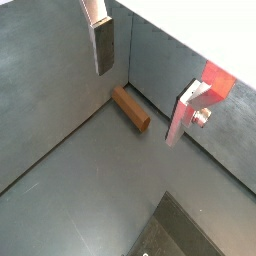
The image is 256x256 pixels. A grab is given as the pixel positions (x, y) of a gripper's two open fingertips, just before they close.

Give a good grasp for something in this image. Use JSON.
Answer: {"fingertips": [[121, 124], [141, 105]]}

